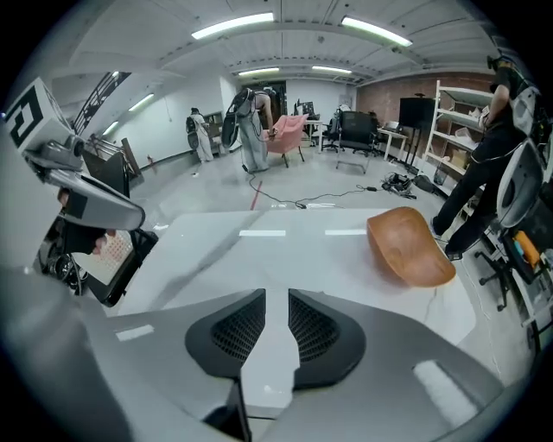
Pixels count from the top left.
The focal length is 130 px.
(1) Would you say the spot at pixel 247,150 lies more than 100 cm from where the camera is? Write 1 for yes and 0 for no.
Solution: 1
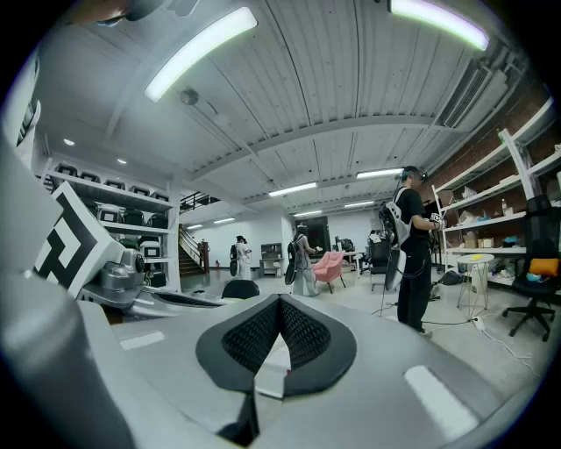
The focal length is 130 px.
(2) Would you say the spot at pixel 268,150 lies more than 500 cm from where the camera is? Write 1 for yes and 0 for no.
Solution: 0
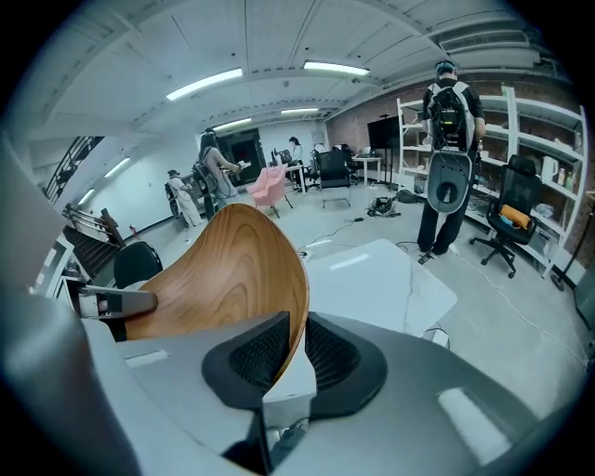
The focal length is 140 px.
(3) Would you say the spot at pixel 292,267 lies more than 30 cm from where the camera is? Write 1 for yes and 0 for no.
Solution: 0
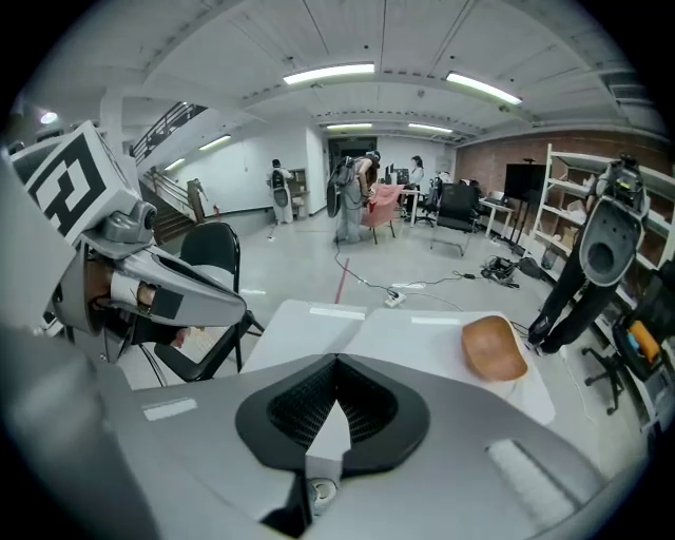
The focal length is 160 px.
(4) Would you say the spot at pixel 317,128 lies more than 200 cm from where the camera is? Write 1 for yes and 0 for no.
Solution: 1
